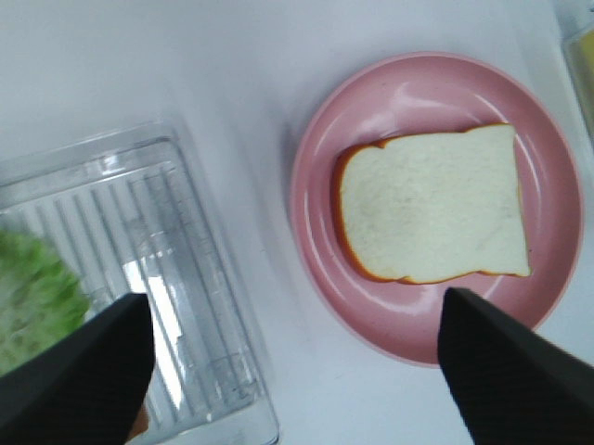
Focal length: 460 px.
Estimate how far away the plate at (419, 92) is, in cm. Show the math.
True size ≈ 20.1 cm
Opposite edges: (301, 252), (570, 152)
Apparent size = √((570 − 301)² + (252 − 152)²) = 287 px
Depth = focal length × true size / apparent size = 460 × 20.1 / 287 = 32.2 cm
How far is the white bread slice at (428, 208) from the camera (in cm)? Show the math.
True size ≈ 13.2 cm
Opposite edges: (334, 219), (519, 199)
Apparent size = √((519 − 334)² + (219 − 199)²) = 186 px
Depth = focal length × true size / apparent size = 460 × 13.2 / 186 = 32.6 cm
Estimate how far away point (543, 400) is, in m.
0.08
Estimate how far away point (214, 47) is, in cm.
31.1
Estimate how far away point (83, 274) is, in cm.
29.0
